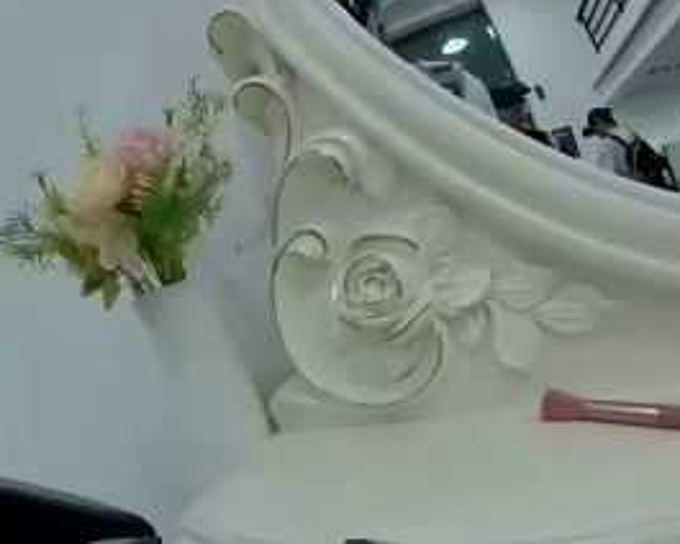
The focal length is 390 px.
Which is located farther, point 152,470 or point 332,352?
point 152,470

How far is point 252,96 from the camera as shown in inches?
10.47

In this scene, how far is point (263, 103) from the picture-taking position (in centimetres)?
26.8

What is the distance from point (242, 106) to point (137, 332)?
0.845 feet

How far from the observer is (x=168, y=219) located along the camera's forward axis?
241 mm

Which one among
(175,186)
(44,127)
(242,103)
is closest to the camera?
(175,186)

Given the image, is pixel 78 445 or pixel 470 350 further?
pixel 78 445

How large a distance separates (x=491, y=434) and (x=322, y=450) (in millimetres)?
113

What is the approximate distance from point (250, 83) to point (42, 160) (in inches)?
12.92

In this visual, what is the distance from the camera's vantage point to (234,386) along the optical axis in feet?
0.96

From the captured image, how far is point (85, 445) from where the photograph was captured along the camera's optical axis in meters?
0.44

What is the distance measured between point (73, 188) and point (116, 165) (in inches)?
1.25

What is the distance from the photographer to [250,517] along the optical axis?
0.590 feet

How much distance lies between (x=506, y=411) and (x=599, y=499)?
0.10 meters

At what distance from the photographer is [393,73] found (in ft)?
0.75

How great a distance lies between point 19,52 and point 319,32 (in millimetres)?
454

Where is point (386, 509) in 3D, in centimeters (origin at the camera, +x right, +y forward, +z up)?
(2.6, 16.7, -11.2)

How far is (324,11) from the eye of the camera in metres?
0.23

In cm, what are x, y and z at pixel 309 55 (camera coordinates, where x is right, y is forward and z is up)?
(-1.6, 24.3, 14.0)

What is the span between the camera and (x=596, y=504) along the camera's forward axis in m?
0.13

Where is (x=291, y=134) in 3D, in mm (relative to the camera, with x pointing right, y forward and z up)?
(-31, 266, 95)

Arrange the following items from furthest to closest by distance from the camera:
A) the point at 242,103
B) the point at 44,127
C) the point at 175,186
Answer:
the point at 44,127 → the point at 242,103 → the point at 175,186
